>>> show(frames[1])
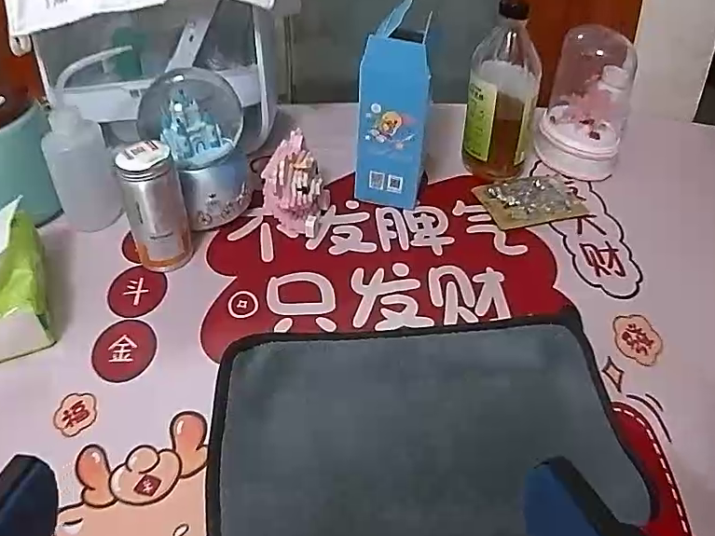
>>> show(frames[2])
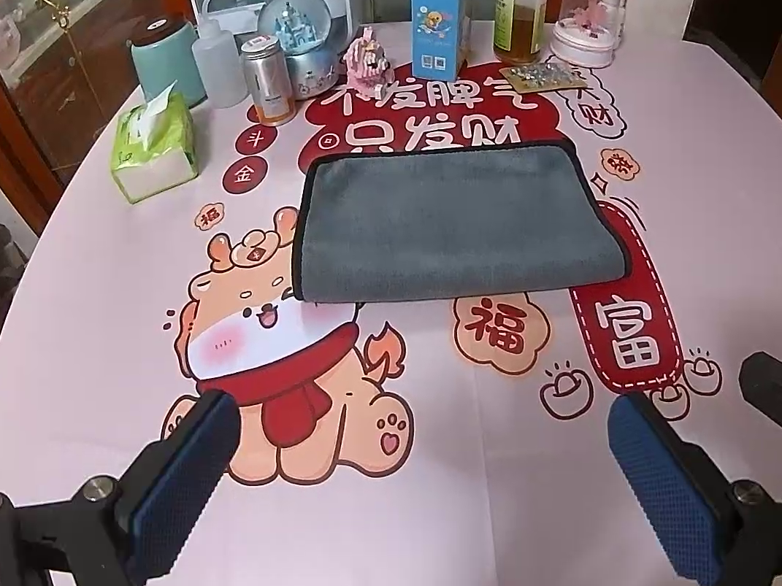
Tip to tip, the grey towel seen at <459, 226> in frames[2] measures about 0.296 meters.
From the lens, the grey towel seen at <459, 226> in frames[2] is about 0.414 meters away.
